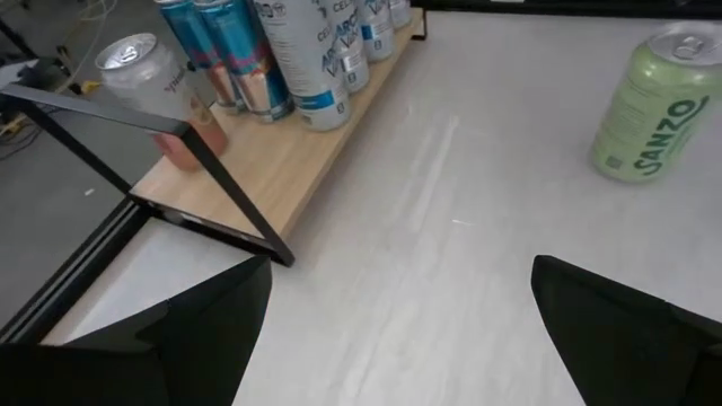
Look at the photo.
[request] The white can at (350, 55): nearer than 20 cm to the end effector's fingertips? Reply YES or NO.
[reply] NO
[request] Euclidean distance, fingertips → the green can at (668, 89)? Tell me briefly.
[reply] I estimate 27.2 cm.
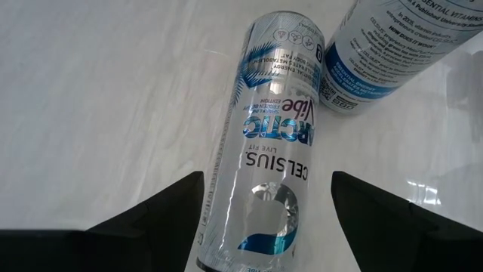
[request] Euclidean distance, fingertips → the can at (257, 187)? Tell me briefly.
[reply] I estimate 1.2 cm.
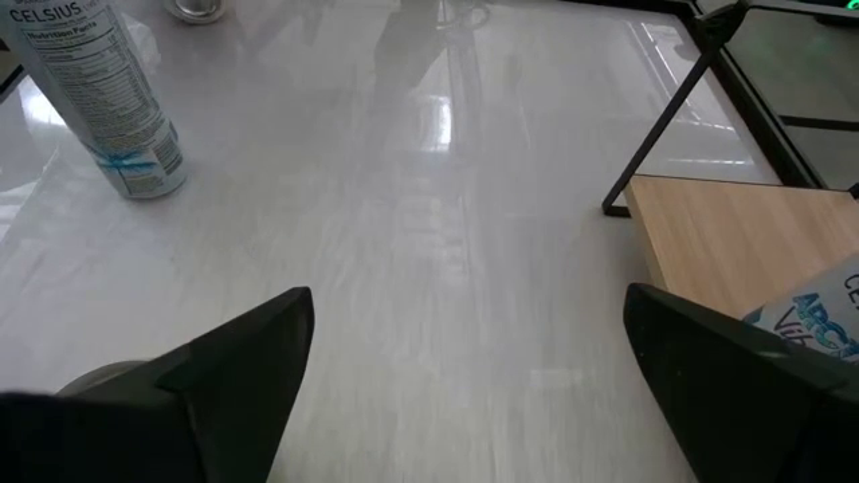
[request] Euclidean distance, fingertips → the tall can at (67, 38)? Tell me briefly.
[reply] I estimate 26.3 cm.
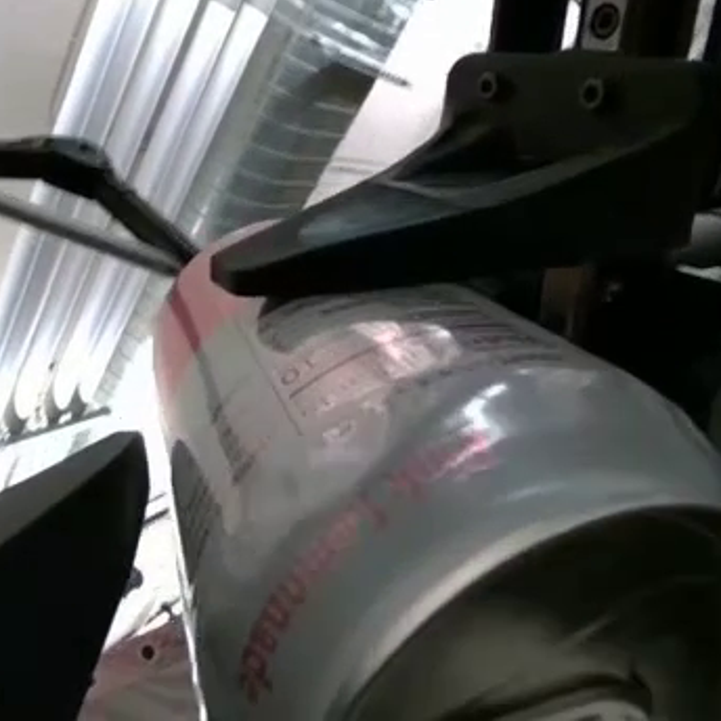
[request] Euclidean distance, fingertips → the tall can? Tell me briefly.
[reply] I estimate 4.9 cm.
